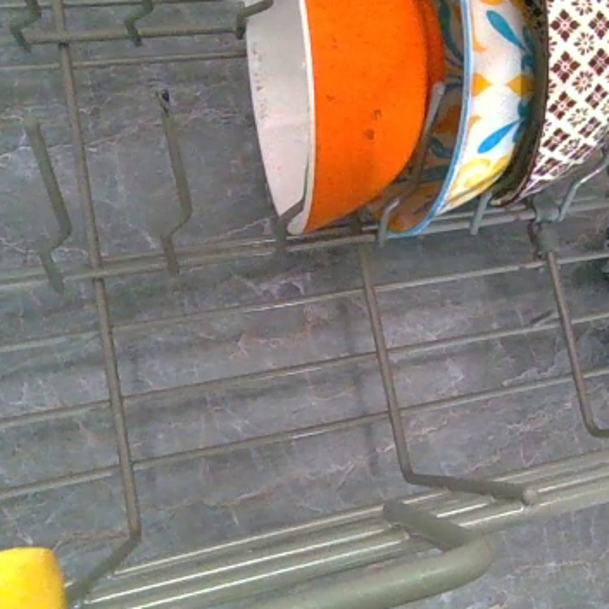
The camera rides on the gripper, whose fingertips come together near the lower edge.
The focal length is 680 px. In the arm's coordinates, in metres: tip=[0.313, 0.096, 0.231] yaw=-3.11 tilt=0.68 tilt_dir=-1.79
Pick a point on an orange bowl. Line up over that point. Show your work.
Orange bowl: at (354, 71)
Going straight down, the gripper lands at: (387, 570)
Gap right in the image ≈ 0.001 m
Gap up in the image ≈ 0.135 m
Image right, in the arm's axes = (cos(yaw), sin(yaw)) = (cos(-3.11), sin(-3.11)) = (-1.000, -0.032)
Image up, in the arm's axes = (-sin(yaw), cos(yaw)) = (0.032, -1.000)
Move = gap right · image right + gap up · image up = 0.001 · (-1.000, -0.032) + 0.135 · (0.032, -1.000) = (0.003, -0.135) m
Goal = tip + move = (0.313, 0.096) + (0.003, -0.135) = (0.316, -0.039) m
Length of the move = √(0.003² + (-0.135)²) = 0.135 m
Lined up before moving (within 0.02 m)? 0.135 ≥ 0.02, so no
